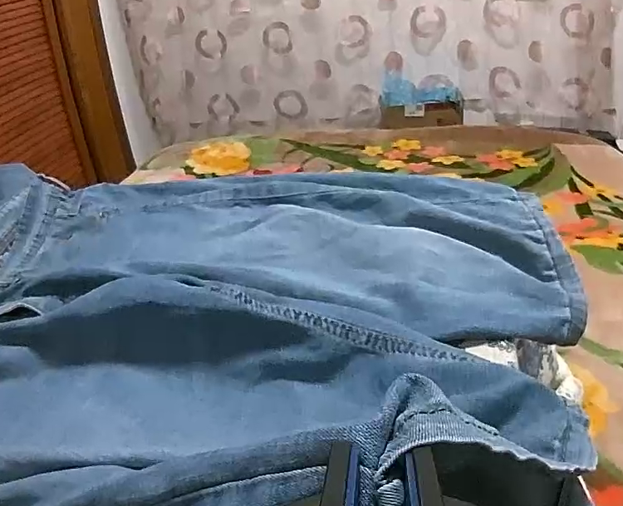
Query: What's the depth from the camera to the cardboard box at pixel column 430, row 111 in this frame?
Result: ~1857 millimetres
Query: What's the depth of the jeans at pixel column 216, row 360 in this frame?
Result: ~205 millimetres
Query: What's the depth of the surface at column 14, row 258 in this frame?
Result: ~317 millimetres
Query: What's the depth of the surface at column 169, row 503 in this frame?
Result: ~138 millimetres
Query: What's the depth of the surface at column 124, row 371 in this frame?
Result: ~212 millimetres
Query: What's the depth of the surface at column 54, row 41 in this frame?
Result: ~1232 millimetres
